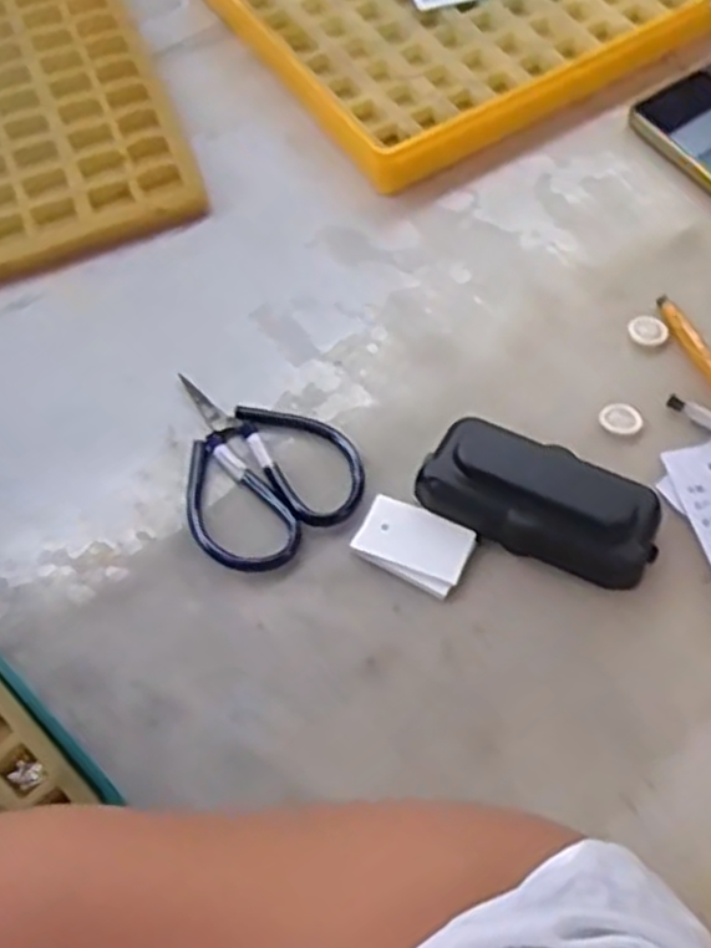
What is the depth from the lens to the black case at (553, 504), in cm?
44.0
